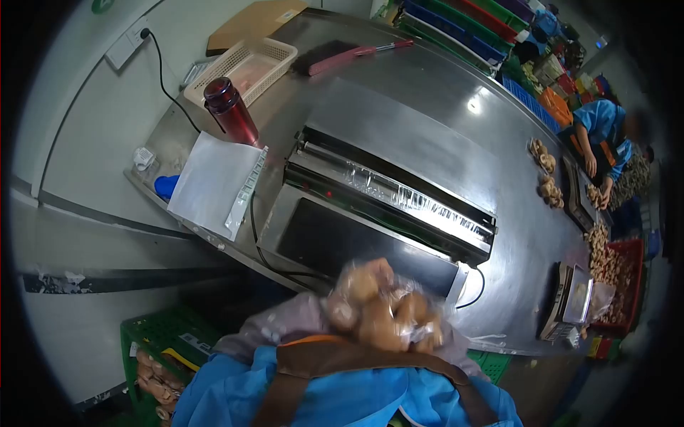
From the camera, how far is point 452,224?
421mm

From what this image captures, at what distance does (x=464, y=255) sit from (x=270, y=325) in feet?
1.395

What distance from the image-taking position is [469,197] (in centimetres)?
43.3

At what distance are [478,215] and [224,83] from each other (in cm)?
62.9

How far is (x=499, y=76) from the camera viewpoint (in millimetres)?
1687

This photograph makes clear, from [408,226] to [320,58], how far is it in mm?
639

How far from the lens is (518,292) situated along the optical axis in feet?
1.812

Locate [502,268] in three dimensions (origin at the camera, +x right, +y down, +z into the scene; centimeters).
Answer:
(52.3, 19.8, 56.7)

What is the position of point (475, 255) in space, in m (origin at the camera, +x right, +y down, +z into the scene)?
(0.297, 0.105, 0.422)

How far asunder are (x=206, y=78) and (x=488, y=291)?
3.869 ft

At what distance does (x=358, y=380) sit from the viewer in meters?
0.165

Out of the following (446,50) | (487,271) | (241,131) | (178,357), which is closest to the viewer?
(178,357)

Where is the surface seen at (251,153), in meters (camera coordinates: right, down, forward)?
(-0.245, -0.145, 0.528)

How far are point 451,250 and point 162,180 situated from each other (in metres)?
0.838

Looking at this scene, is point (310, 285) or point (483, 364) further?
point (483, 364)

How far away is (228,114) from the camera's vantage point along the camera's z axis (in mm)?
426

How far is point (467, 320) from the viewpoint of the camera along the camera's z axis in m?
0.526

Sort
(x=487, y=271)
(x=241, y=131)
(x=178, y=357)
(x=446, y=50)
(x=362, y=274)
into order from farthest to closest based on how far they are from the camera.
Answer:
(x=446, y=50) > (x=487, y=271) > (x=241, y=131) > (x=178, y=357) > (x=362, y=274)

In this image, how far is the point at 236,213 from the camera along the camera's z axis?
492 mm

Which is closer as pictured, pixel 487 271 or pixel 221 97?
pixel 221 97

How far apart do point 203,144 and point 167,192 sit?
0.595ft

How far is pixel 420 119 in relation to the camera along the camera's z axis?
1.591 ft

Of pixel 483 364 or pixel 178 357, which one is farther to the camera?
pixel 483 364
